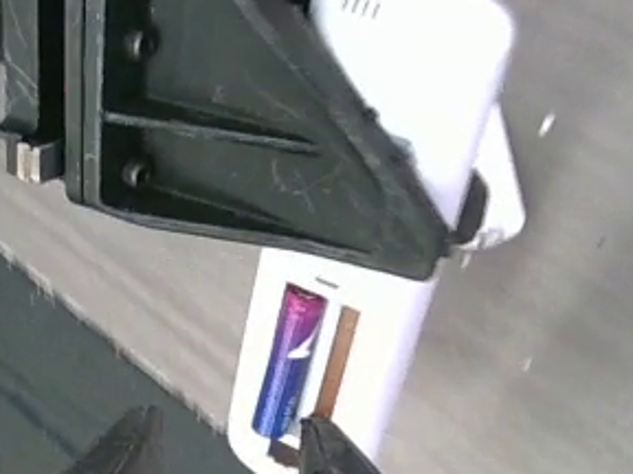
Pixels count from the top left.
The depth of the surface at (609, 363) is 348 mm.
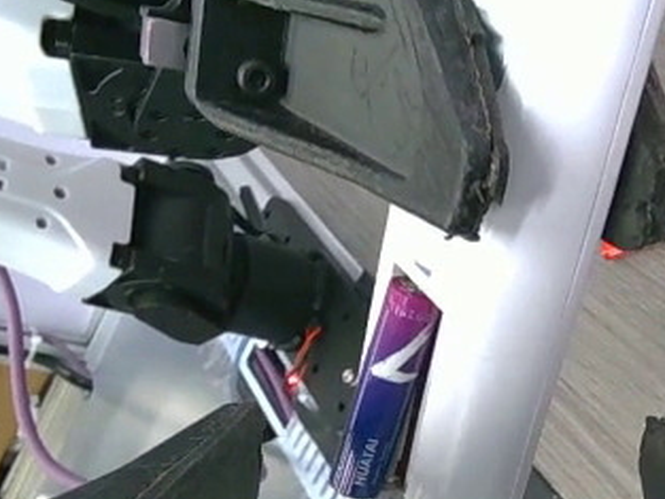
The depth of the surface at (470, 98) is 107 mm.
